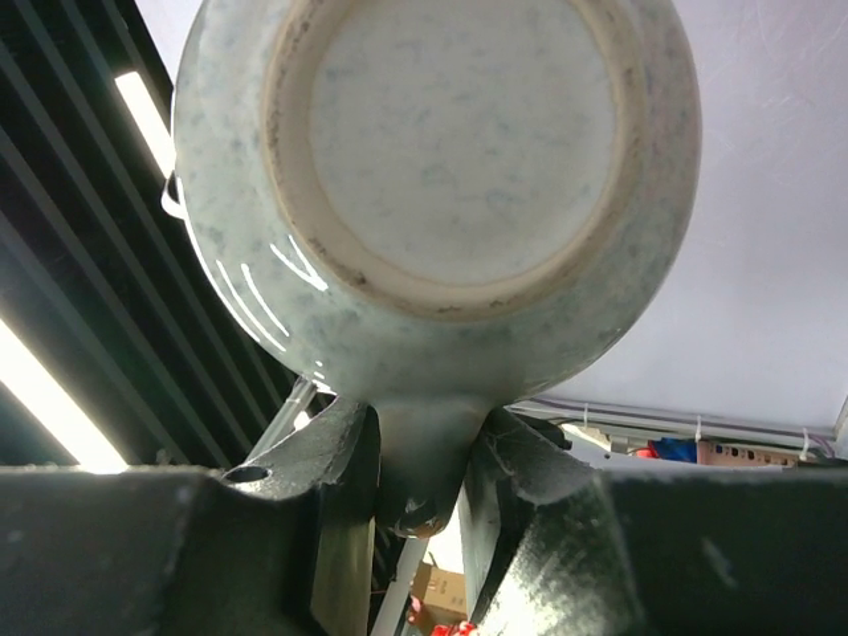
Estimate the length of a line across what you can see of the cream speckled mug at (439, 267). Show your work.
Real span: about 8.1 cm
Opposite edges: (206, 267), (668, 267)
Span in the image = 668 - 206 = 462 px
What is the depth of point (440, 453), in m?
0.102
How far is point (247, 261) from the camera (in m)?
0.085
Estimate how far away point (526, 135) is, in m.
0.079
